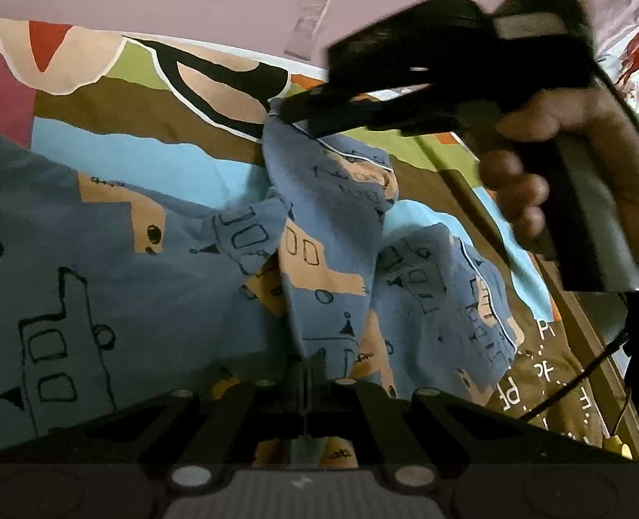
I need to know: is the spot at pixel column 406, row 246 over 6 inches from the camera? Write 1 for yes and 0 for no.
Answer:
1
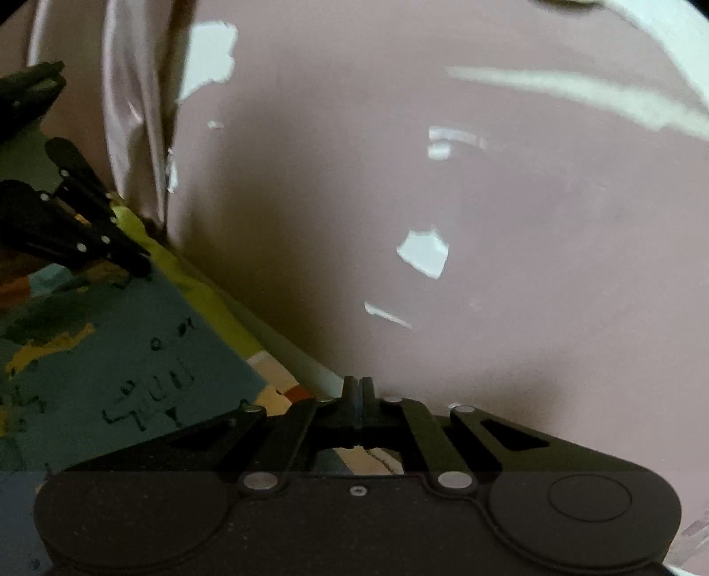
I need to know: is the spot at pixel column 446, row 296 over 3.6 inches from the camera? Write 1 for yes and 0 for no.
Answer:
1
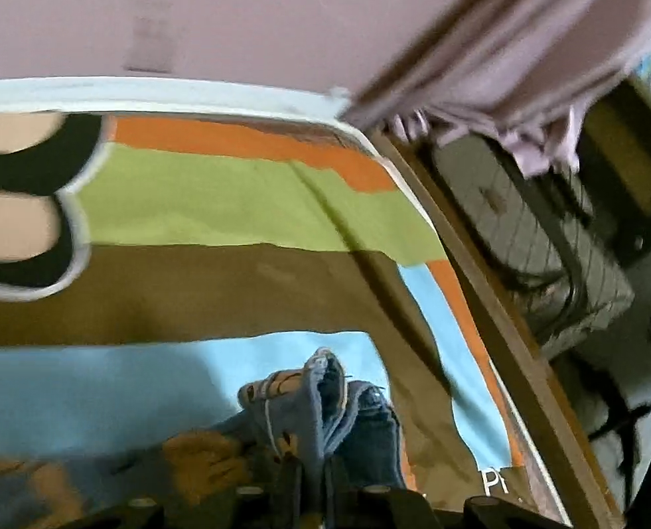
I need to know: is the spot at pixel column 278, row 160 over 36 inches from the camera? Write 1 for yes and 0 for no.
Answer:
0
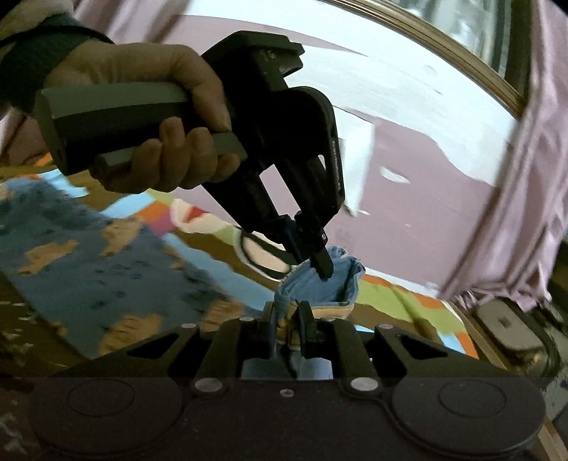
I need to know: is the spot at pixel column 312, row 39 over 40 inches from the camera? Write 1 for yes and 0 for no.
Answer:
0
